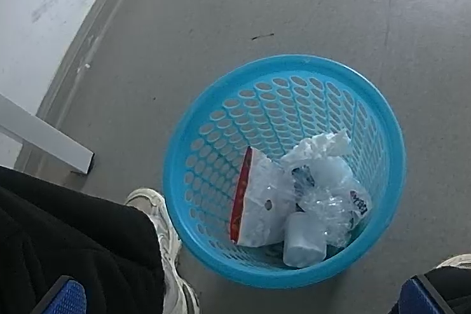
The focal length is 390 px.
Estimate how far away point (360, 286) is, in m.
0.572
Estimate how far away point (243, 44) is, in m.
0.801
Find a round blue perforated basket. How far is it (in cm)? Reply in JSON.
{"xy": [274, 102], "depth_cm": 52.1}
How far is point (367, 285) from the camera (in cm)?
56.9
